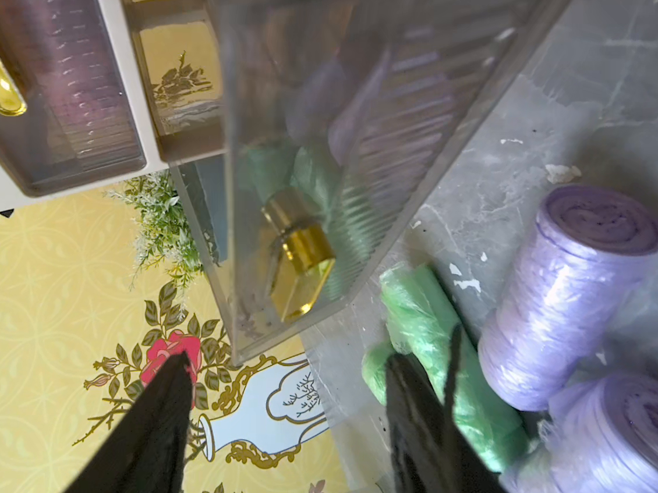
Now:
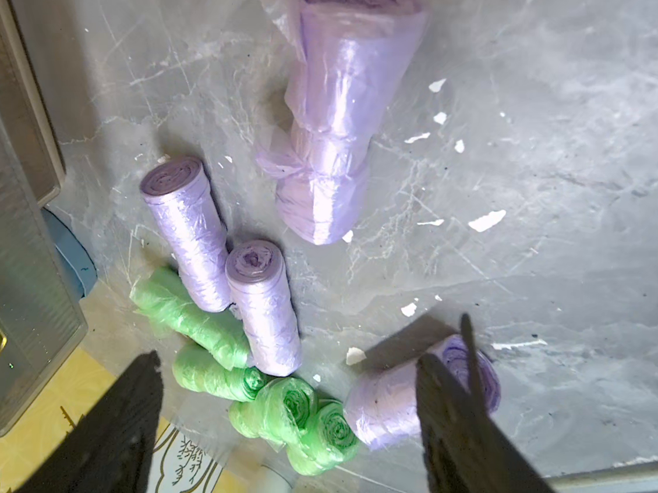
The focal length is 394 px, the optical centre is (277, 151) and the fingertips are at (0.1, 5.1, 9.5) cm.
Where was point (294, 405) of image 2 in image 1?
out of view
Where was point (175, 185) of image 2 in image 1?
[613, 243]
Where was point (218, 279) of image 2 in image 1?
[553, 384]
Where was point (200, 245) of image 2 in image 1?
[572, 333]
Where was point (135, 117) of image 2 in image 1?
[563, 93]
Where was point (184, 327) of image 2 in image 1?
[428, 358]
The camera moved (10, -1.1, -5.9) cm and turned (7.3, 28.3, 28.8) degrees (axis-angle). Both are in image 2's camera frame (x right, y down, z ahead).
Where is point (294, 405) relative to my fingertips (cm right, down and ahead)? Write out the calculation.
Match in image 1: out of view, so can't triangulate
Estimated depth ~ 32.1 cm
Right of the camera ~ 1.3 cm
Down from the camera ~ 19.3 cm
Offset = (right, down, depth) - fingertips = (1.3, 19.3, 32.1) - (0.1, 5.1, 9.5) = (1.2, 14.2, 22.6) cm
Is that point where the fingertips would close? no
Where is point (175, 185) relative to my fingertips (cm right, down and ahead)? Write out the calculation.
Match in image 1: (613, 243)
Lens distortion: small
Without the rotation = (613, 243) rotated by (-7.3, -28.3, -28.8) degrees = (382, 173)
Shift in x = 382 - 175 = 207 px
Pixels from centre = 382 - 277 = 105 px
Depth = (focal length * move right - pixels from centre * move ahead) / shift = (394 * 10 - 105 * (-5.9)) / 207 = (3940 - (-619.5)) / 207 = 4559.5 / 207 = 22.0 cm
Right of the camera = (x - centre x) * depth / focal length = (175 - 277) * 22.0 / 394 = -5.7 cm
Down from the camera = (y - centre y) * depth / focal length = (185 - 151) * 22.0 / 394 = 1.9 cm
Offset = (right, down, depth) - fingertips = (-5.7, 1.9, 22.0) - (0.1, 5.1, 9.5) = (-5.8, -3.2, 12.5) cm
Is that point where the fingertips would close? no
